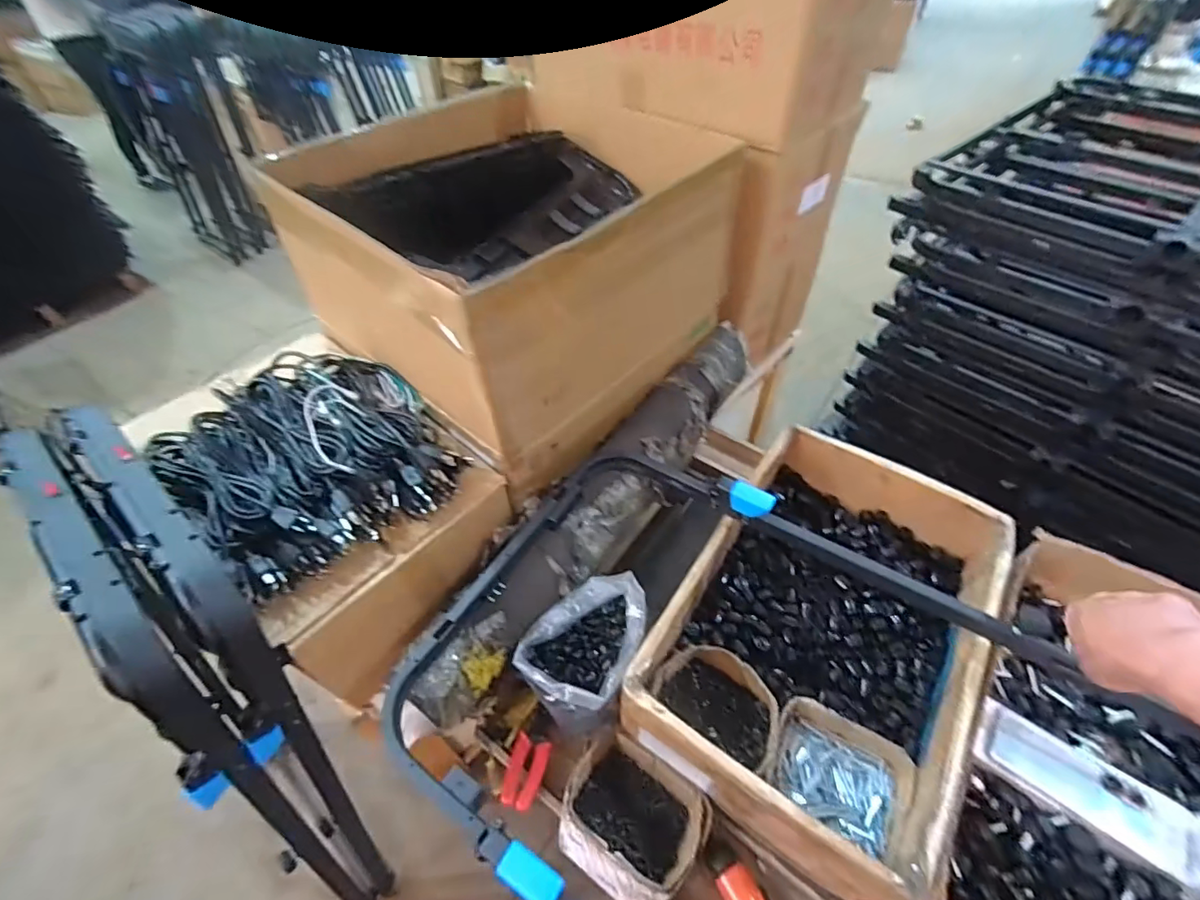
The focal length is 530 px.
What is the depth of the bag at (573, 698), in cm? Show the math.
Edge pixels: (524, 681), (644, 590)
True span ≈ 21.0 cm
Span in the image = √((644 - 524)² + (681 - 590)²) = 151 px
Distance = focal length · true span / span in the image = 530 · 21.0 / 151 = 73.7 cm
